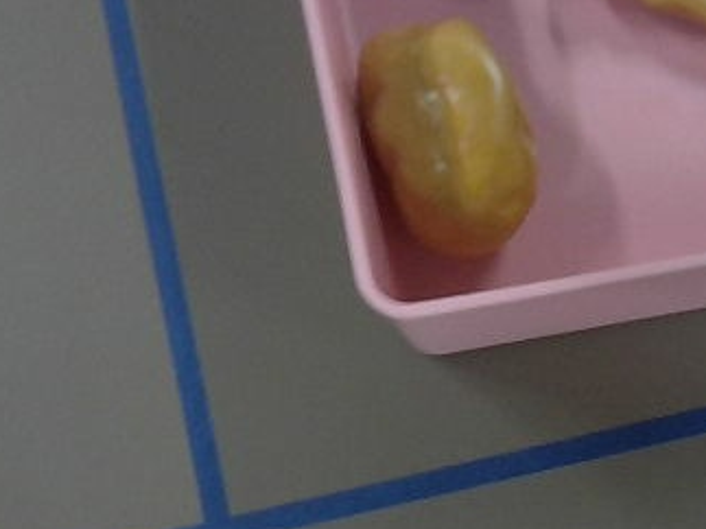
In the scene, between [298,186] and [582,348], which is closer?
[582,348]

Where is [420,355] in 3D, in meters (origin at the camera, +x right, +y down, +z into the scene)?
(0.026, 0.035, 0.390)

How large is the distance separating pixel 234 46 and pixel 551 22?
0.131 meters

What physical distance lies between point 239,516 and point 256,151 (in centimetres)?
14.5

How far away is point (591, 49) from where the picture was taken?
41.8cm

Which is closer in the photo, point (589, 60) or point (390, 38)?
point (390, 38)

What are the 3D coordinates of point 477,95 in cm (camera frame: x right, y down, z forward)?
(4.3, -5.8, 35.6)

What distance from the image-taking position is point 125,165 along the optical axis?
0.426m

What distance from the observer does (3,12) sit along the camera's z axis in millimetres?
453

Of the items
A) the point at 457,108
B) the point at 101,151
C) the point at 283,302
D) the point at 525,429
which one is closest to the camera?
the point at 457,108

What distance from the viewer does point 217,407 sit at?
0.393 metres

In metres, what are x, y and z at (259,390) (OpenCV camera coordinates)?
(-0.036, 0.048, 0.393)

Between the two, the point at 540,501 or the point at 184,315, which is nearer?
the point at 540,501

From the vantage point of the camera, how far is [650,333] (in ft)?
1.258

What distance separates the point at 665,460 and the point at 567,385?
46 millimetres

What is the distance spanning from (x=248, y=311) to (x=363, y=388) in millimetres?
55

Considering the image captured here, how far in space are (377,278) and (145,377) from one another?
0.437 ft

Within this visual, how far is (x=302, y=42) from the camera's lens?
0.434 metres

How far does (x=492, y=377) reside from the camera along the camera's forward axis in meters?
0.385

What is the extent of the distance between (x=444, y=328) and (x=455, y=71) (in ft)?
0.308

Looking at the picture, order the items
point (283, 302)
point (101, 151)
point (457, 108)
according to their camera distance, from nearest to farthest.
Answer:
point (457, 108) < point (283, 302) < point (101, 151)

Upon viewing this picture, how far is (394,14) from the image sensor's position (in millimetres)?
431

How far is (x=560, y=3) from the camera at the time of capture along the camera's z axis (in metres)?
0.425
